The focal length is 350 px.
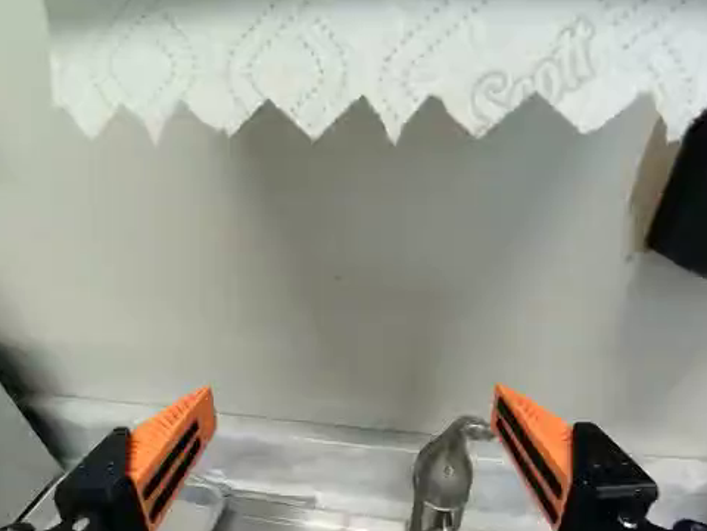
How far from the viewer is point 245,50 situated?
0.328 ft

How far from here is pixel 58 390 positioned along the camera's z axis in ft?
1.528

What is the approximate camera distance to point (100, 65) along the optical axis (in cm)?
10.5

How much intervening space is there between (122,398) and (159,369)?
94 mm

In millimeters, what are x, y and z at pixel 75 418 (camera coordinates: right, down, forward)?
(-376, 206, 448)

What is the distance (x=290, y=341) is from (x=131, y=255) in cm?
18.2

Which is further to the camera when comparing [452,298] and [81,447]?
[81,447]

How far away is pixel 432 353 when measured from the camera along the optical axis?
1.168ft

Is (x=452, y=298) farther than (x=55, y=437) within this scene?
No

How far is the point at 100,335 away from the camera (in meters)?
0.411

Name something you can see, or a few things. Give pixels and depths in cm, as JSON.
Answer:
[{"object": "curved metal faucet", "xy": [442, 484], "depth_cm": 26.0}]

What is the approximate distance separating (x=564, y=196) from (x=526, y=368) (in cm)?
17.0

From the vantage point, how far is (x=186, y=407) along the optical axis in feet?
0.482

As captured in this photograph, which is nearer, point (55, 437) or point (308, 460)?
point (308, 460)

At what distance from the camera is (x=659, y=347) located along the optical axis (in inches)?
12.62

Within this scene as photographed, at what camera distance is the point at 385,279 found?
33.0cm

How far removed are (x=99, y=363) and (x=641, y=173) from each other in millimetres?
590

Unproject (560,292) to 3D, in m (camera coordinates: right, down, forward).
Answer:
(0.182, 0.025, 0.312)
